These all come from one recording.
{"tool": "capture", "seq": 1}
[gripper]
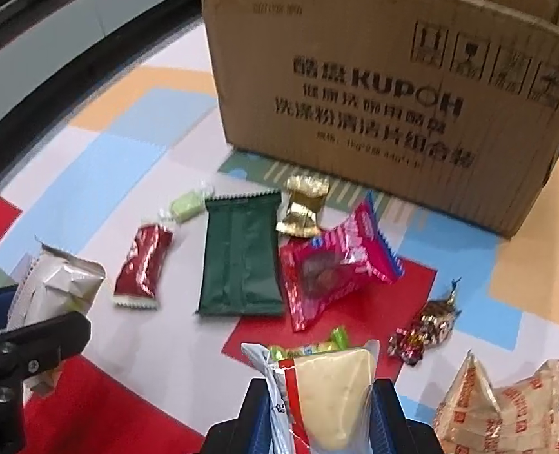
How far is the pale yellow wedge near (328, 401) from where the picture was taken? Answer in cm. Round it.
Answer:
Roughly 11 cm.
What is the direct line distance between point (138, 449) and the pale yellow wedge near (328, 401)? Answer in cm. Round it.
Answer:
Just about 14 cm.
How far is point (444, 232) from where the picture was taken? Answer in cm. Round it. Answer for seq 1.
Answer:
26 cm, roughly.
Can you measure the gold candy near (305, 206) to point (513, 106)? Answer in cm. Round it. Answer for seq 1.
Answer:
Close to 15 cm.
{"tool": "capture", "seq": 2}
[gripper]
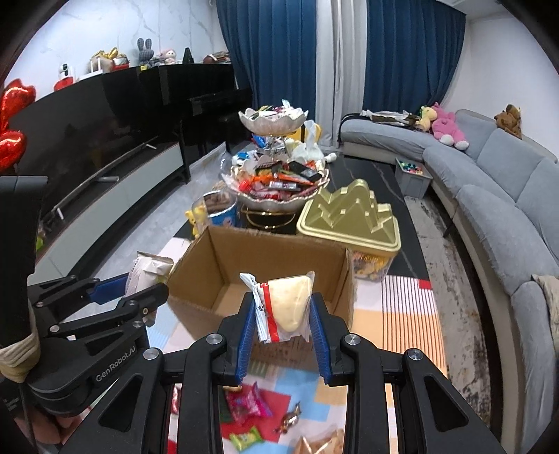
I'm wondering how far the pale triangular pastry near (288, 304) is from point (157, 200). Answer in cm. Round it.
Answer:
About 181 cm.
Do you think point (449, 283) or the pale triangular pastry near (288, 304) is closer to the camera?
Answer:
The pale triangular pastry near (288, 304) is closer to the camera.
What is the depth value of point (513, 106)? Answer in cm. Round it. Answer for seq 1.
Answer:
17 cm, roughly.
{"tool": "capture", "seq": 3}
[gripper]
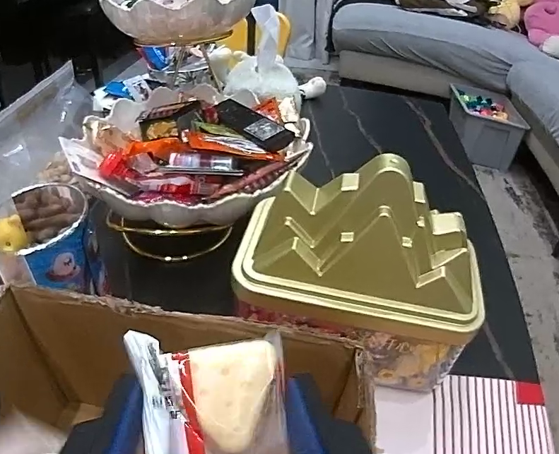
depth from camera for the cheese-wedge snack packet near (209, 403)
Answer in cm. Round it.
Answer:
It's about 11 cm away.
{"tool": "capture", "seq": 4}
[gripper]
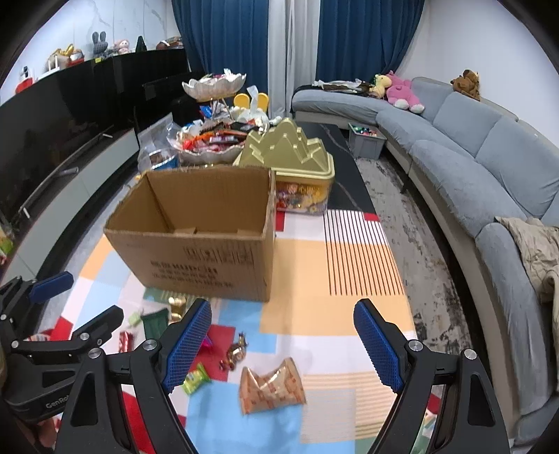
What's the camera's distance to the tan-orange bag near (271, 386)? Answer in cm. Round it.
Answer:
I'd say 21 cm.
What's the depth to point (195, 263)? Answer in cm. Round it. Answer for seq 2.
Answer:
Approximately 32 cm.
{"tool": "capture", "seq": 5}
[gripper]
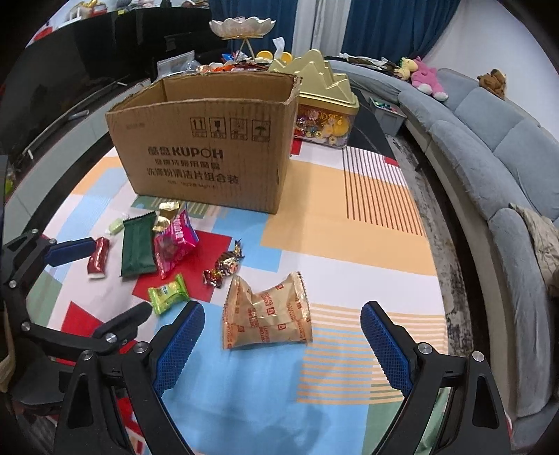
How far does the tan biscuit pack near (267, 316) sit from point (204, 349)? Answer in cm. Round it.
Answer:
They're about 8 cm apart.
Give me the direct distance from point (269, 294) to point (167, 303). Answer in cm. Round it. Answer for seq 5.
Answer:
That's roughly 11 cm.
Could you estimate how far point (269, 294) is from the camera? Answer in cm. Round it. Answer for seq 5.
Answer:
It's roughly 18 cm from the lens.
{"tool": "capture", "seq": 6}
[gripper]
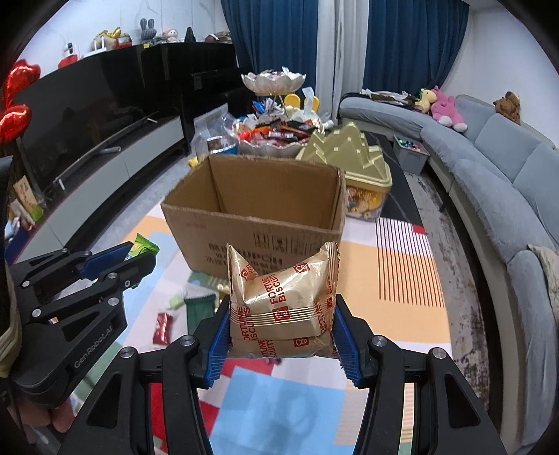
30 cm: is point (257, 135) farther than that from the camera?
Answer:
yes
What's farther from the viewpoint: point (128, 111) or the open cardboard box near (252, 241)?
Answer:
I think point (128, 111).
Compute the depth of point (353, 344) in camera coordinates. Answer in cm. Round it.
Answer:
Somewhere near 7 cm.
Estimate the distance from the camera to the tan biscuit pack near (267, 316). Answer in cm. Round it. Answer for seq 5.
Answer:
Roughly 17 cm.
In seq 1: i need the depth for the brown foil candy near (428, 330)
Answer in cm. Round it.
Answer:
Roughly 20 cm.
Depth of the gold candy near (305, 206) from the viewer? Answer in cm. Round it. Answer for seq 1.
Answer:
The camera is 27 cm from the gold candy near (305, 206).
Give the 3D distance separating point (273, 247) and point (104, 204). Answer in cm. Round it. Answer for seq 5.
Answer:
Best guess: 30 cm.
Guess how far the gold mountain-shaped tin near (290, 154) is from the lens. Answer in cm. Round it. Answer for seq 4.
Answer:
Depth: 39 cm.
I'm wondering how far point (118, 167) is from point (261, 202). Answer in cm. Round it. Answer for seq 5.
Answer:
34 cm or so.
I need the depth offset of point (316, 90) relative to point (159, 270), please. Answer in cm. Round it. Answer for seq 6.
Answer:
Around 170 cm, I think.
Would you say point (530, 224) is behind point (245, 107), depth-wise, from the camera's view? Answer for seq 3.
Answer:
yes
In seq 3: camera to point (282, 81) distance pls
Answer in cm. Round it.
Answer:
The camera is 71 cm from point (282, 81).
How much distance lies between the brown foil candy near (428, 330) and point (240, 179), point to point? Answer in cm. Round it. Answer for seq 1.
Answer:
That's roughly 18 cm.
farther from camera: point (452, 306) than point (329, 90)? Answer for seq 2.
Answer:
no
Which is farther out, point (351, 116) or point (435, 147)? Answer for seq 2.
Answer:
Looks like point (351, 116).
